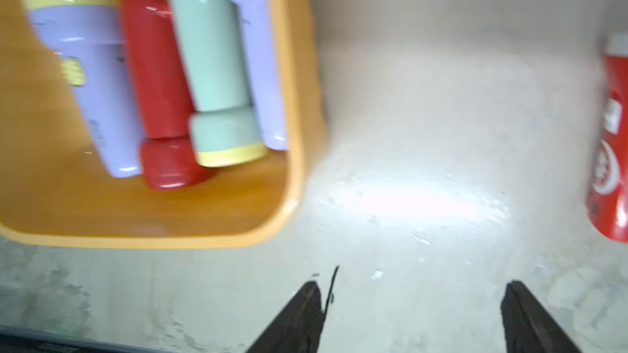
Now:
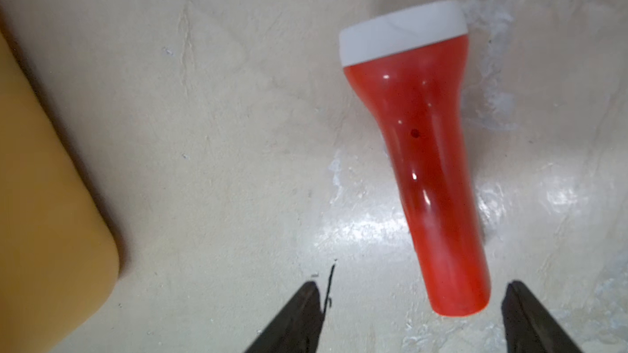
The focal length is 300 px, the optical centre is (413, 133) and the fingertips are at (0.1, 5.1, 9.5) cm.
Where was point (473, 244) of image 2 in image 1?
out of view
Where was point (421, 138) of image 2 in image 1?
out of view
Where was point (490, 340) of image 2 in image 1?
[600, 279]
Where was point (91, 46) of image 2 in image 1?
out of view
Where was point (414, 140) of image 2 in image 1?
out of view
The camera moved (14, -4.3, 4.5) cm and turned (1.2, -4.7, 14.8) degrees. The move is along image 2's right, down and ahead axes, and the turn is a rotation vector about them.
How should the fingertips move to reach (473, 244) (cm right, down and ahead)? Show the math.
In image 1: out of view, so can't triangulate
Depth ≈ 12.6 cm
Right of the camera ≈ 2.5 cm
Down from the camera ≈ 4.4 cm
Offset = (right, down, depth) - fingertips = (2.5, 4.4, 12.6) - (0.1, 5.1, 9.5) = (2.4, -0.7, 3.1) cm
Between the fingers? no
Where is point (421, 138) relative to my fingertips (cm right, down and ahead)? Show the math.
In image 1: out of view, so can't triangulate
Depth ≈ 10.9 cm
Right of the camera = (x - centre x) * depth / focal length = (421 - 413) * 10.9 / 300 = 0.3 cm
Down from the camera = (y - centre y) * depth / focal length = (138 - 133) * 10.9 / 300 = 0.2 cm
Offset = (right, down, depth) - fingertips = (0.3, 0.2, 10.9) - (0.1, 5.1, 9.5) = (0.2, -4.9, 1.4) cm
Between the fingers? no
